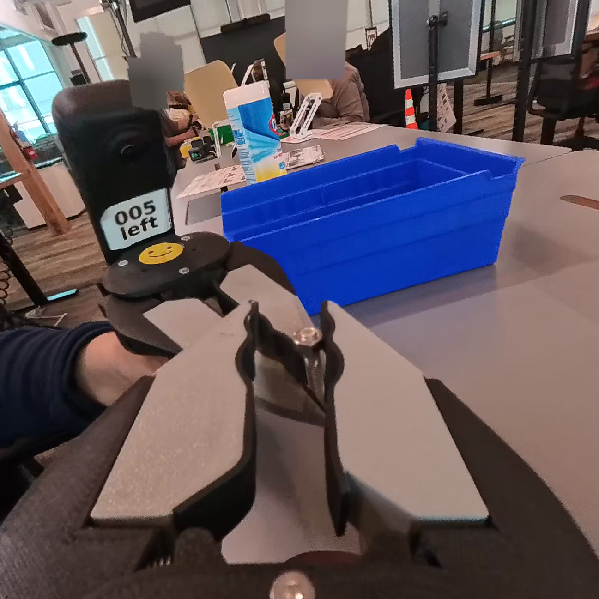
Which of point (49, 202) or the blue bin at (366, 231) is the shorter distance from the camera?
The nearer one is the blue bin at (366, 231).
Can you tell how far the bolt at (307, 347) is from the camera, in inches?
Roughly 4.9 inches.
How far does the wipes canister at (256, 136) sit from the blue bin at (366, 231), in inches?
Straight line: 18.1 inches.
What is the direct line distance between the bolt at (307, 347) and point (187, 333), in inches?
It's about 2.6 inches.
